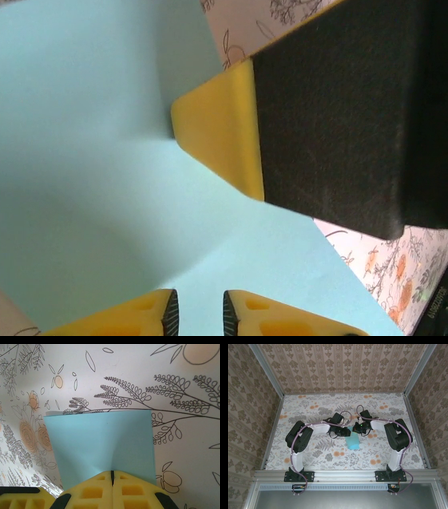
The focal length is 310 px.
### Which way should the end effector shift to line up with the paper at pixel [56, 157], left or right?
Left.

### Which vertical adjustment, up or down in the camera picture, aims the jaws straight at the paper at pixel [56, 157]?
Up.

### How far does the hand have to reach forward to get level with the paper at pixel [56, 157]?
Approx. 1.0 cm.

